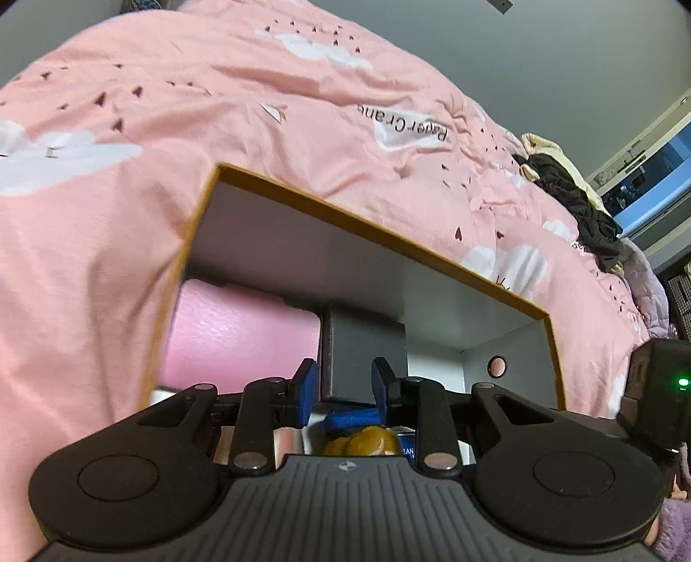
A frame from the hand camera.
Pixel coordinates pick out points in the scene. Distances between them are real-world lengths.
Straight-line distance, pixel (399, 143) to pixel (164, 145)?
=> 37.0 cm.
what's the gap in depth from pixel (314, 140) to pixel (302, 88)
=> 9.7 cm.
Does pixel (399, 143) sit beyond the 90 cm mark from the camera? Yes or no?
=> No.
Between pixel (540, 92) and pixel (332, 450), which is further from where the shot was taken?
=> Pixel (540, 92).
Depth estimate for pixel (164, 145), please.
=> 20.1 cm.
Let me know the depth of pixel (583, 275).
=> 33.6 cm.
